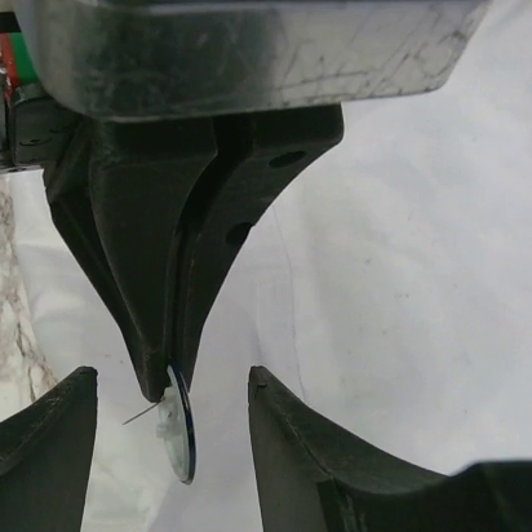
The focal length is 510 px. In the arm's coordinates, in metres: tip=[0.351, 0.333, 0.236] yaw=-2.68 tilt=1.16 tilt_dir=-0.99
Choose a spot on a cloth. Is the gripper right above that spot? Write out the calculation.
Cloth: pixel (413, 287)
Where the gripper would land: (182, 385)
Gap right in the picture: about 0.106 m
Gap up in the picture: about 0.088 m
Picture right, in the arm's axes = (cos(yaw), sin(yaw)) = (cos(-2.68), sin(-2.68)) = (-0.895, -0.445)
Picture up, in the arm's axes = (-sin(yaw), cos(yaw)) = (0.445, -0.895)
Move = gap right * picture right + gap up * picture up = 0.106 * (-0.895, -0.445) + 0.088 * (0.445, -0.895) = (-0.056, -0.126) m
Goal = tip + move = (0.351, 0.333) + (-0.056, -0.126) = (0.295, 0.207) m
Distance to move = sqrt((-0.056)^2 + (-0.126)^2) = 0.138 m
Lined up (within 0.02 m)? 0.138 >= 0.02, so no
